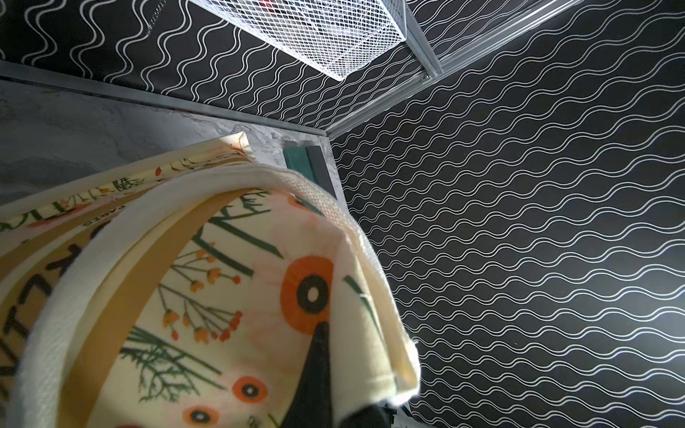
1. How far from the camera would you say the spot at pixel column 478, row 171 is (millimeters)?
671 millimeters from the camera.
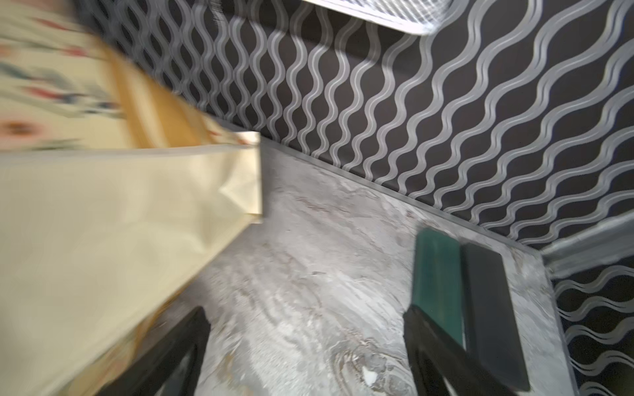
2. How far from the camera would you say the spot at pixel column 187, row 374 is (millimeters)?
82 millimeters from the camera.
